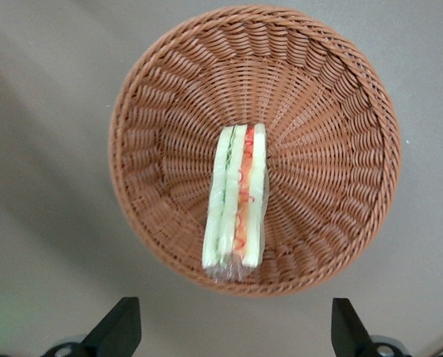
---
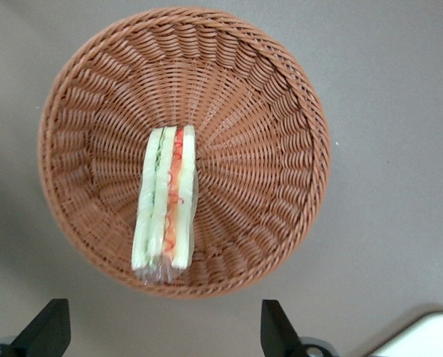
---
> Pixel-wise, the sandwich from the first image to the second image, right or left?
left
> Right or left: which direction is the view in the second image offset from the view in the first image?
right
